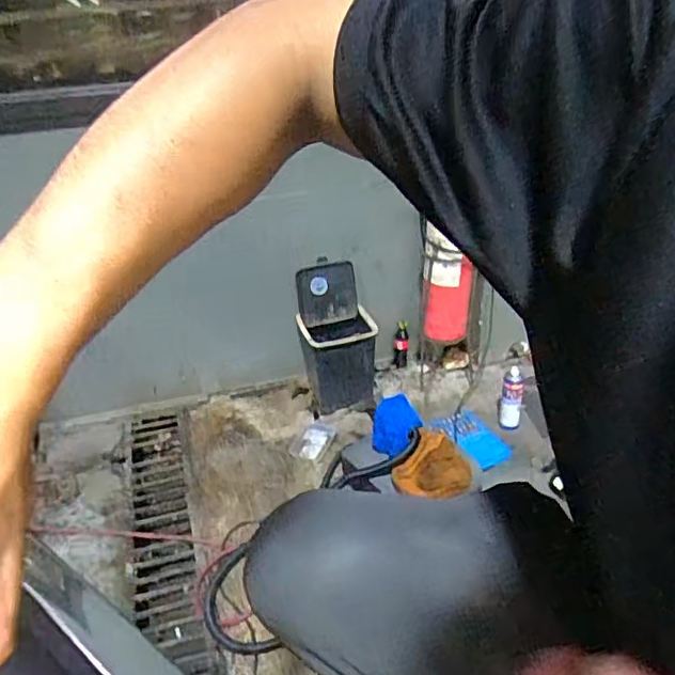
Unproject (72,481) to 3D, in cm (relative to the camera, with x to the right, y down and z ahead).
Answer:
(-77.9, 42.1, 176.1)

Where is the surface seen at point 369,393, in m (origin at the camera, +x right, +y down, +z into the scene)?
(0.111, 0.197, 2.105)

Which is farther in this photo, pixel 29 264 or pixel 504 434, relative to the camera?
pixel 504 434

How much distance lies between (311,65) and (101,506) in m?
1.679

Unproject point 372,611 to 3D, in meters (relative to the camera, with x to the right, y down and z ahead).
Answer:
(0.024, 0.186, 0.408)

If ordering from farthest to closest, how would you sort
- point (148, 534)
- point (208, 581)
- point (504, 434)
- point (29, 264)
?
1. point (504, 434)
2. point (148, 534)
3. point (208, 581)
4. point (29, 264)

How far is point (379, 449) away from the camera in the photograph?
152.8 cm

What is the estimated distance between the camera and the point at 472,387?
2.058m

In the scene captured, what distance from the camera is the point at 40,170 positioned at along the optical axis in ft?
5.174

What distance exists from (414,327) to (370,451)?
2.199ft

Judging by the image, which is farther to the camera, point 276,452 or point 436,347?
point 436,347

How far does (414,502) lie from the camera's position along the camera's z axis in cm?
45.1

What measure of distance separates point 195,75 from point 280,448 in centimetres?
167.7

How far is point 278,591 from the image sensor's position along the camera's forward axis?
1.394 feet

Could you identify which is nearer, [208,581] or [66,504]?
[208,581]

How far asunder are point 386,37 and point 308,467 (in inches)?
63.82

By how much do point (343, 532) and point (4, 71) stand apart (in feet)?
5.541

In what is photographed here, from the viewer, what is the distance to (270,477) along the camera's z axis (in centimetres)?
178.6

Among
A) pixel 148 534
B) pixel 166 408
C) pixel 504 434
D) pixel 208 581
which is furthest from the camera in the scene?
pixel 166 408

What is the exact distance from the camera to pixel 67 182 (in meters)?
0.264

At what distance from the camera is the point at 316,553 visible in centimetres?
43.7

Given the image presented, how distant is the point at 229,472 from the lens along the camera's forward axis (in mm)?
1821

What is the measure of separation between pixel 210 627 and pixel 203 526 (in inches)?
12.12
